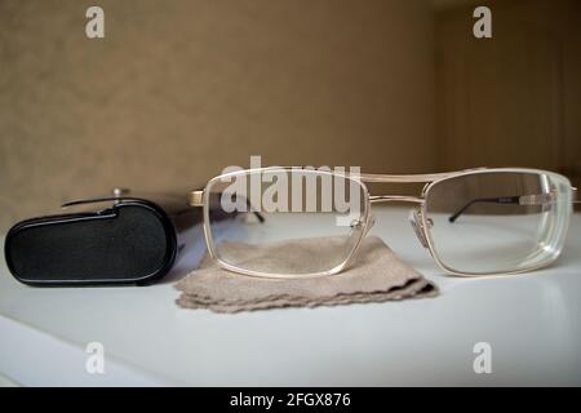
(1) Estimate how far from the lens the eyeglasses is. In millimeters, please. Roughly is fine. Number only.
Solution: 173
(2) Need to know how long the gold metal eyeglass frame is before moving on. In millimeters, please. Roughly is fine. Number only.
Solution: 134
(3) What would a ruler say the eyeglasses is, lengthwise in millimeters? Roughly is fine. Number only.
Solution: 155
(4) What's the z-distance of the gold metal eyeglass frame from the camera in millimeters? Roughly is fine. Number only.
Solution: 144
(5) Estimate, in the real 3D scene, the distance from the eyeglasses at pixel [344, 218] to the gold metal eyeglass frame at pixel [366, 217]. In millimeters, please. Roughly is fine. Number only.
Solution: 29
